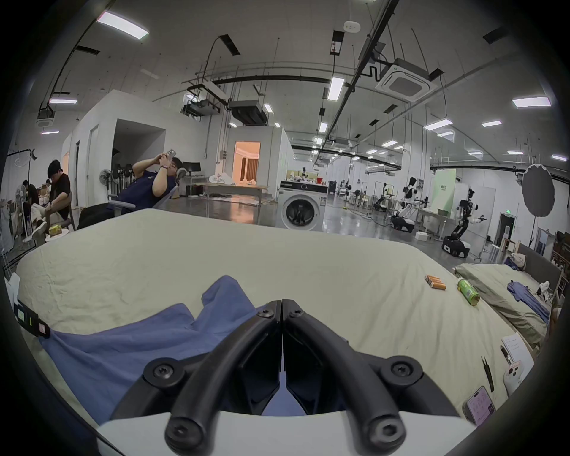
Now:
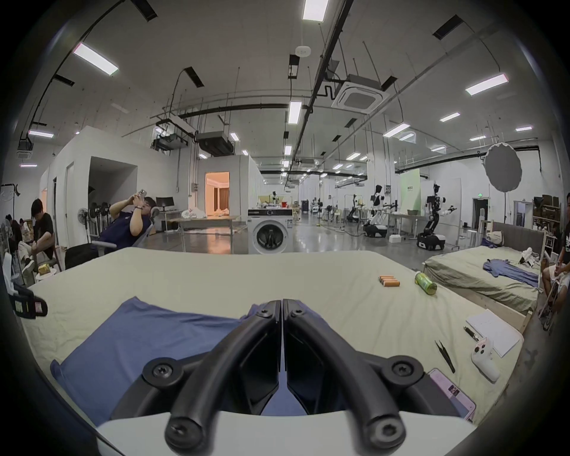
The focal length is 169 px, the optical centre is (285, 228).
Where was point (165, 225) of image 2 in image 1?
[189, 190]
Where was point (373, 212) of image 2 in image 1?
[403, 204]
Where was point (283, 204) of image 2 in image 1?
[318, 180]
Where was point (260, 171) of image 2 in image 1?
[291, 145]
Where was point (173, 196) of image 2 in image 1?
[200, 161]
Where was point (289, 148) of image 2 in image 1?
[324, 125]
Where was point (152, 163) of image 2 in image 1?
[181, 128]
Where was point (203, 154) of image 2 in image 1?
[234, 123]
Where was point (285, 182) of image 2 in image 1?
[315, 160]
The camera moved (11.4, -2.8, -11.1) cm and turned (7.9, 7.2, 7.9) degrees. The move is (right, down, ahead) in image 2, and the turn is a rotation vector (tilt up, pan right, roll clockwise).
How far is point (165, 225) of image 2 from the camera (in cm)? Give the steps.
In image 1: (189, 190)
Lens distortion: too large to triangulate
Estimated depth ≈ 517.3 cm
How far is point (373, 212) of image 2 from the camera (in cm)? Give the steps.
In image 1: (403, 204)
Lens distortion: too large to triangulate
Estimated depth ≈ 464.0 cm
